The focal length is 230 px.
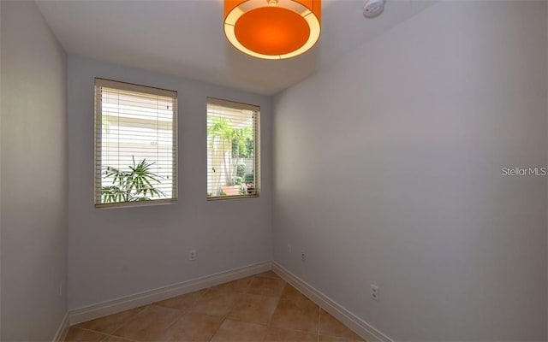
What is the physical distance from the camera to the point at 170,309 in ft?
7.73

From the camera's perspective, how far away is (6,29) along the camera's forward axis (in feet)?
3.82

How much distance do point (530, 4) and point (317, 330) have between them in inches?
103

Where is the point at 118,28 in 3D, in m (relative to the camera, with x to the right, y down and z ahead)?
(-1.19, -1.09, 1.76)

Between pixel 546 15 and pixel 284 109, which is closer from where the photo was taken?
pixel 546 15

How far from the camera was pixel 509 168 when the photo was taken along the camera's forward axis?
48.2 inches

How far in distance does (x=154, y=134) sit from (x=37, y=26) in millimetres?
1187

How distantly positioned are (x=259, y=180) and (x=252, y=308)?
60.7 inches

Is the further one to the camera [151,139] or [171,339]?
[151,139]

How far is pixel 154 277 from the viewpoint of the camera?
251 centimetres

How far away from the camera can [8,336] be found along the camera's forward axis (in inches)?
47.0

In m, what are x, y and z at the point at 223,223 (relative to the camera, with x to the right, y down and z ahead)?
(-0.65, 0.67, 2.95)

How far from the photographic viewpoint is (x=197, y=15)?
5.32 feet

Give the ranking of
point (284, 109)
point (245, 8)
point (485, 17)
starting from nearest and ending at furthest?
point (245, 8) < point (485, 17) < point (284, 109)

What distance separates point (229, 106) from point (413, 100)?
212 centimetres

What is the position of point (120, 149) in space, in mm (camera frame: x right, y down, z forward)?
(-1573, -223, 2359)

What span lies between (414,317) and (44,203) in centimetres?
272

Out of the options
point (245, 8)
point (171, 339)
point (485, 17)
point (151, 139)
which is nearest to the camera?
point (245, 8)

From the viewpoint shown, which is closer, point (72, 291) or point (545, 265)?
point (545, 265)

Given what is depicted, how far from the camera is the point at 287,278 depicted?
117 inches

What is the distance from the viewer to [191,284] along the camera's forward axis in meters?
2.71

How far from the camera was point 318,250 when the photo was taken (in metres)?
2.51

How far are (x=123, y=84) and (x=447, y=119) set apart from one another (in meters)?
2.83
